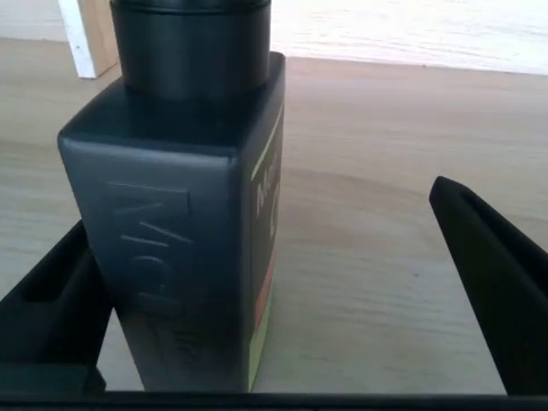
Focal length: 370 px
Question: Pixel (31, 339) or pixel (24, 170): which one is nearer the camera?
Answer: pixel (31, 339)

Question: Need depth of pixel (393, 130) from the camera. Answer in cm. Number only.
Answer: 27.6

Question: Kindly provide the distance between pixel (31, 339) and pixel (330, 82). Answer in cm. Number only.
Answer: 32.0

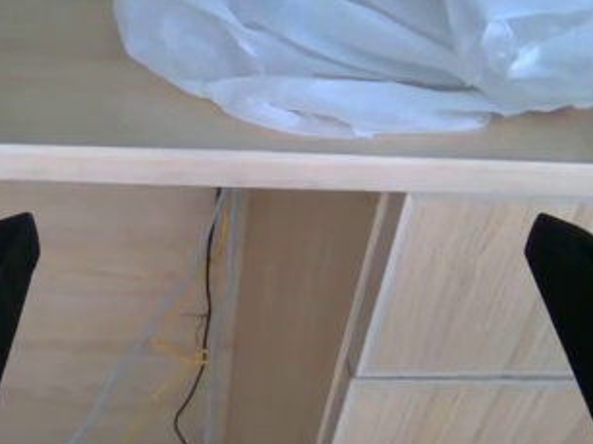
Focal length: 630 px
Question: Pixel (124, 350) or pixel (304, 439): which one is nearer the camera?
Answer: pixel (304, 439)

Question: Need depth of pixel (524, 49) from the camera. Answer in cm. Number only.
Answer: 24.1

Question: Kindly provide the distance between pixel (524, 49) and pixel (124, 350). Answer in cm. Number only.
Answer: 82.8

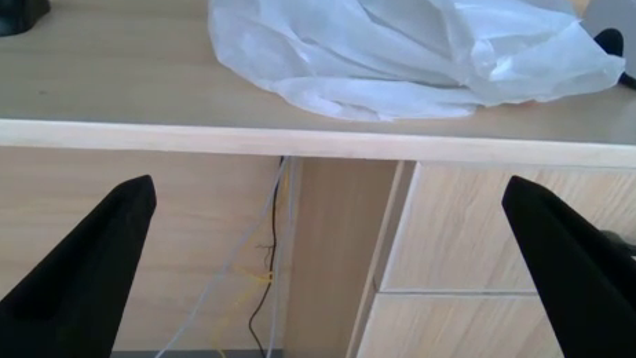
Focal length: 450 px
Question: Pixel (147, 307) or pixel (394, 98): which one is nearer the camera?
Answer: pixel (394, 98)

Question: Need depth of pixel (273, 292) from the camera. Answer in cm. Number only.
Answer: 99.2

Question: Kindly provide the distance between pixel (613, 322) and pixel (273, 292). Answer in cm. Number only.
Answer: 95.0

